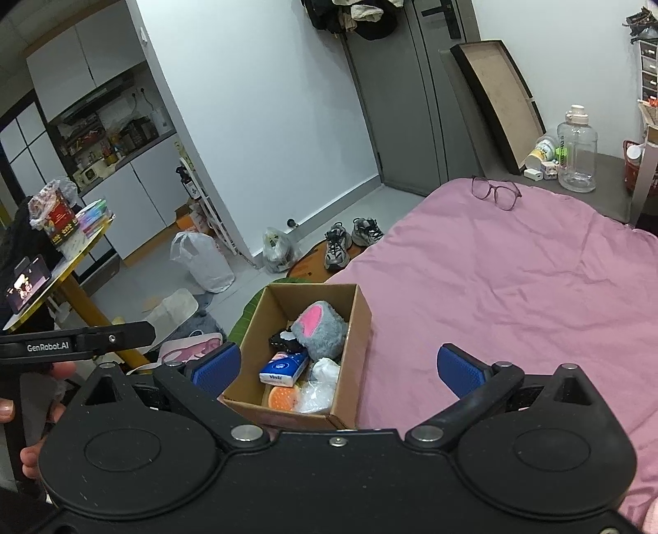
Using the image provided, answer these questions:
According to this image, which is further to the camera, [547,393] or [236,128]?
[236,128]

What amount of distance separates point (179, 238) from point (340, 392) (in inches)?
50.73

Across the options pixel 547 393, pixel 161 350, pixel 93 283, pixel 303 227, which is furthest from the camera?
pixel 93 283

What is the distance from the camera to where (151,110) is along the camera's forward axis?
6.888 feet

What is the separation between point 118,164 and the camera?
1.84m

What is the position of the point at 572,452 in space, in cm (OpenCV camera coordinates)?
(4.7, 3.6, 3.9)

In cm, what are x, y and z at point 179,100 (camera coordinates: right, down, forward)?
(-66.0, -70.4, 100.9)

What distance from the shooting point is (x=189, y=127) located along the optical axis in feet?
3.58

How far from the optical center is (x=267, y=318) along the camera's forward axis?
0.48m

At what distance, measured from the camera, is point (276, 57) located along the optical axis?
3.832ft

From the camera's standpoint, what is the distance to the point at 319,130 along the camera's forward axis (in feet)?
4.83

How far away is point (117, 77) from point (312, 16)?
1744 millimetres

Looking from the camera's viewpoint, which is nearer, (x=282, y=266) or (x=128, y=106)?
(x=282, y=266)

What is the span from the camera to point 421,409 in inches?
14.21

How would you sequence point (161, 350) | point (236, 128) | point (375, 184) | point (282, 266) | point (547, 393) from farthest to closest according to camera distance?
point (375, 184), point (282, 266), point (236, 128), point (161, 350), point (547, 393)

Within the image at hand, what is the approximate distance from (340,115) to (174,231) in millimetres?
1674

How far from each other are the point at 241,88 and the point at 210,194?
21.17 inches

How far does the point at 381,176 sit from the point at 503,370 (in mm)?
1880

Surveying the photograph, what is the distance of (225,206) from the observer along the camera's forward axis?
1.35 m

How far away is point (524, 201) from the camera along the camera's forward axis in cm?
58.4

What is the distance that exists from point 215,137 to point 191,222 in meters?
0.77

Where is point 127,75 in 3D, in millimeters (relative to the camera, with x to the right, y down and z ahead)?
(-1704, -1577, 1656)
